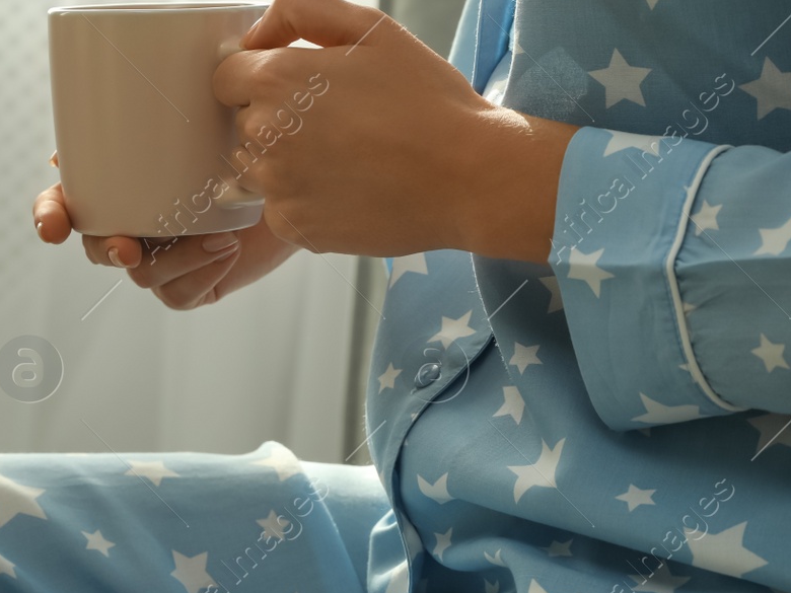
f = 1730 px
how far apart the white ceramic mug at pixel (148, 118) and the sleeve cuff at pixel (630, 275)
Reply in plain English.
Straight-line distance, the white ceramic mug at pixel (148, 118) to the sleeve cuff at pixel (630, 275): 8.4 inches.
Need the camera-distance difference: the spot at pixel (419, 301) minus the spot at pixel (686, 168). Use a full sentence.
Relative to the spot at pixel (686, 168), the spot at pixel (419, 301) is further back by 6.0 inches.
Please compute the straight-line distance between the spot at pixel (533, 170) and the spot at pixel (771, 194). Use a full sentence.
A straight line from the spot at pixel (533, 170) to the spot at pixel (771, 194) would be 3.5 inches long.
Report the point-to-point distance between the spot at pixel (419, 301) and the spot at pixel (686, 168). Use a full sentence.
The segment joining the spot at pixel (419, 301) and the spot at pixel (686, 168) has a length of 7.3 inches.
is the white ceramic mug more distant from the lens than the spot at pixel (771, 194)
yep
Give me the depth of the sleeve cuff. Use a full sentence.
In camera coordinates, the sleeve cuff has a depth of 25.6 inches.
